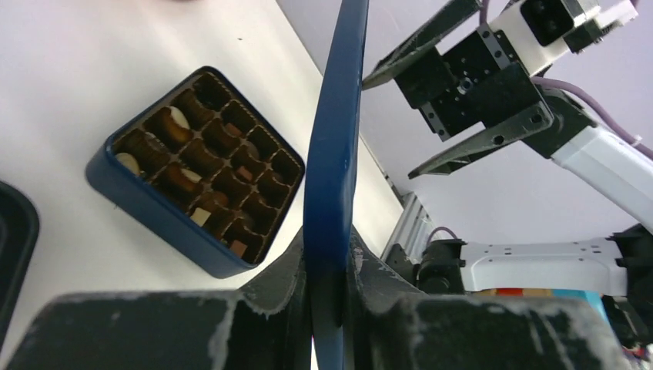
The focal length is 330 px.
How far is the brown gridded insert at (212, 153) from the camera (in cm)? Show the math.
Actual size ≈ 17.9 cm
Edge pixels: (154, 107), (284, 211)
Size in the image = √((284 - 154)² + (211 - 107)²) = 166 px
Distance = focal length · actual size / size in the image = 330 · 17.9 / 166 = 35.6 cm
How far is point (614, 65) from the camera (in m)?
0.578
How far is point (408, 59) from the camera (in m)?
0.284
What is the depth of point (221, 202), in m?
0.379
